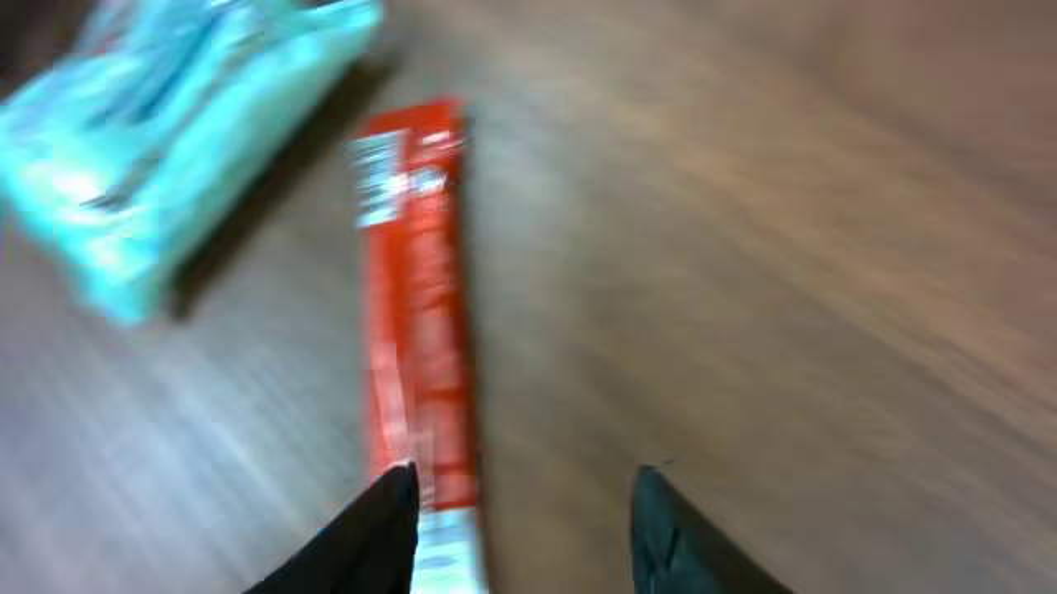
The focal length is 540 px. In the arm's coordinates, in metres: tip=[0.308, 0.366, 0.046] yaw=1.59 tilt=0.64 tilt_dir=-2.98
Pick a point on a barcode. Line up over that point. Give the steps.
Barcode: pixel (375, 149)
Where the gripper would land: (546, 461)
Error right in the image ≈ -0.053 m
Error up in the image ≈ 0.095 m
Image right, in the arm's axes = (cos(yaw), sin(yaw)) = (cos(1.59), sin(1.59)) = (-0.019, 1.000)
Image up, in the arm's axes = (-sin(yaw), cos(yaw)) = (-1.000, -0.019)
Move = error right · image right + error up · image up = -0.053 · (-0.019, 1.000) + 0.095 · (-1.000, -0.019) = (-0.094, -0.055) m
Target = tip + move = (0.308, 0.366) + (-0.094, -0.055) = (0.214, 0.311) m
Length of the move = √((-0.094)² + (-0.055)²) = 0.109 m
Lined up before moving (within 0.02 m)? 0.109 ≥ 0.02, so no
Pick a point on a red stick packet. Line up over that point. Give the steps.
Red stick packet: pixel (408, 147)
Where the gripper would land: (546, 461)
Error right in the image ≈ -0.042 m
Error up in the image ≈ 0.094 m
Image right, in the arm's axes = (cos(yaw), sin(yaw)) = (cos(1.59), sin(1.59)) = (-0.019, 1.000)
Image up, in the arm's axes = (-sin(yaw), cos(yaw)) = (-1.000, -0.019)
Move = error right · image right + error up · image up = -0.042 · (-0.019, 1.000) + 0.094 · (-1.000, -0.019) = (-0.093, -0.044) m
Target = tip + move = (0.308, 0.366) + (-0.093, -0.044) = (0.215, 0.322) m
Length of the move = √((-0.093)² + (-0.044)²) = 0.103 m
Lined up before moving (within 0.02 m)? 0.103 ≥ 0.02, so no
